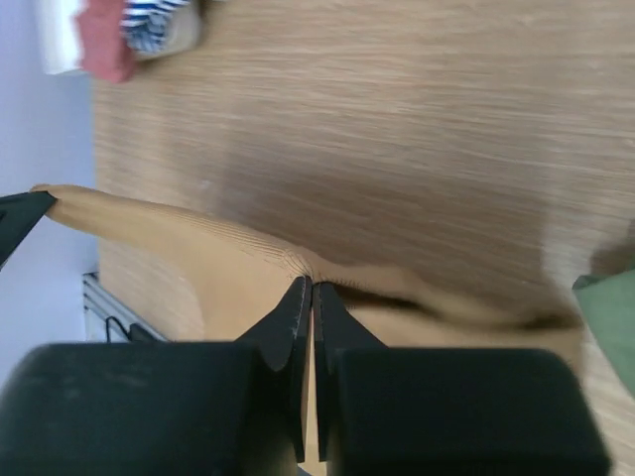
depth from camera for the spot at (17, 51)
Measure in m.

0.616 metres

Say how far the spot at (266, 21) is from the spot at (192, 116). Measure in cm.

15.6 centimetres

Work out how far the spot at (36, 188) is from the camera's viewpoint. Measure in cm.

35.2 centimetres

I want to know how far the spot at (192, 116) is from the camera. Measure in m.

0.477 metres

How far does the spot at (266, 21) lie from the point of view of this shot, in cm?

38.0 centimetres

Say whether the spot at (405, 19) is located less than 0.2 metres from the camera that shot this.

no

